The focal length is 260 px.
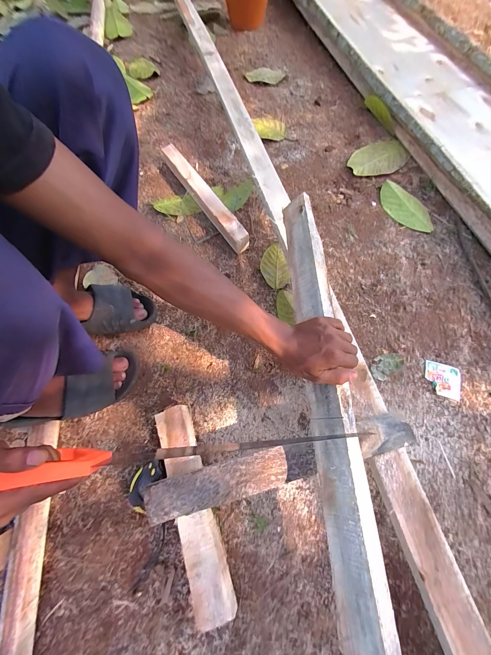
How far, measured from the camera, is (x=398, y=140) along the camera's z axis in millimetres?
851

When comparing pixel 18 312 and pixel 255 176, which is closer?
pixel 18 312

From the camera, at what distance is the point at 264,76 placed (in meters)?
1.047

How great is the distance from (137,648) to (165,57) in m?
1.844

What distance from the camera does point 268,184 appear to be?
661mm

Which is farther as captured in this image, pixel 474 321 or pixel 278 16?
pixel 278 16

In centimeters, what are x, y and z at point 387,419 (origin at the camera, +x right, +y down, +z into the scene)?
(24.4, 15.7, 44.2)

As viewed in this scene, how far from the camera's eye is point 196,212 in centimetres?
74.5

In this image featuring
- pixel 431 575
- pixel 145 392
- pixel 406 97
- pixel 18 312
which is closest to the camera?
pixel 18 312

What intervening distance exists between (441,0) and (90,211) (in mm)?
2408

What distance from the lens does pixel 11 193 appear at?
21.0 centimetres

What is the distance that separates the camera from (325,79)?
3.341ft

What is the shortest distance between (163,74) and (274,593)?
5.429 feet

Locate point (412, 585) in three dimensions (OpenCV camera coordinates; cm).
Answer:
(27.6, 42.6, 42.6)

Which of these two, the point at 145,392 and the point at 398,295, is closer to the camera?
the point at 145,392

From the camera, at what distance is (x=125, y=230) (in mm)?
275

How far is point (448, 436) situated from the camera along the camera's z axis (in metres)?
0.515

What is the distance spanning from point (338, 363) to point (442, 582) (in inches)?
13.97

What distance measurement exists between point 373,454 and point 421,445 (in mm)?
167

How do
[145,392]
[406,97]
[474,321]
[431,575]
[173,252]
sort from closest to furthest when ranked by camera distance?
[173,252] → [431,575] → [145,392] → [474,321] → [406,97]

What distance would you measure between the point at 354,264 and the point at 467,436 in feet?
1.459

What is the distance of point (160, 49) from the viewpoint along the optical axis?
116.3 centimetres

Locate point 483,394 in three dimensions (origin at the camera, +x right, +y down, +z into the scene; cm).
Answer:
(50.4, 14.1, 54.6)
